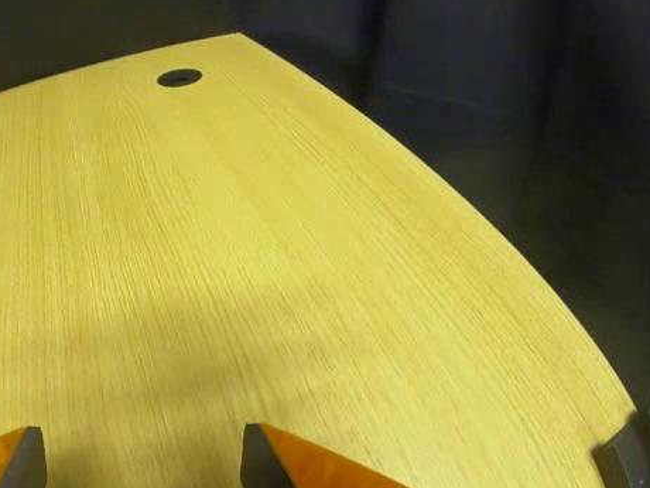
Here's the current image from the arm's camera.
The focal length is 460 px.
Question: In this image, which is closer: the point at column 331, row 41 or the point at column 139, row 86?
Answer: The point at column 139, row 86.

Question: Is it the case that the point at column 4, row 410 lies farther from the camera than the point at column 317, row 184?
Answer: No.

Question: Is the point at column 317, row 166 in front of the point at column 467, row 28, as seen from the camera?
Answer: Yes.

